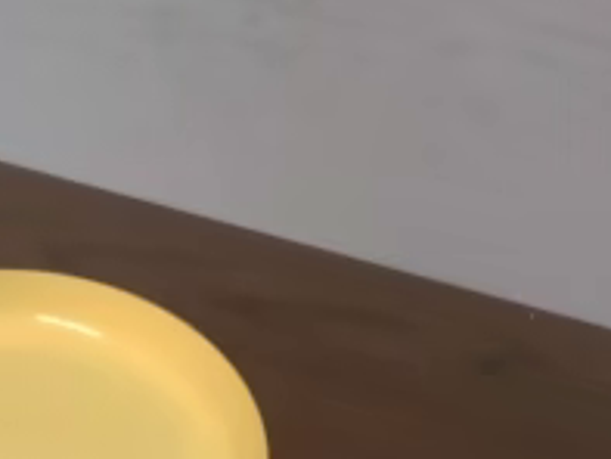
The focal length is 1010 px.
Query: Say whether the surface at <13, 178> sits closer to the lens than the surface at <38, 438> does. (yes/no)
Result: no
Query: Estimate the distance between the camera and the surface at <516, 227>. Roughly is fine.
Result: Relative to the camera, the surface at <516, 227> sits at a depth of 0.60 m.
Query: What's the depth of the surface at <237, 122> in this frame? Roughly is fine.
Result: The distance between the camera and the surface at <237, 122> comes out to 0.61 m.
Query: Are the camera and the surface at <212, 206> less than 1.4 m apart? (yes/no)
Result: yes
Query: is the camera less than 1.4 m away from the surface at <541, 69>
(yes/no)
Result: yes
Query: Less than 0.9 m between the lens and the surface at <379, 122>? (yes/no)
Result: yes
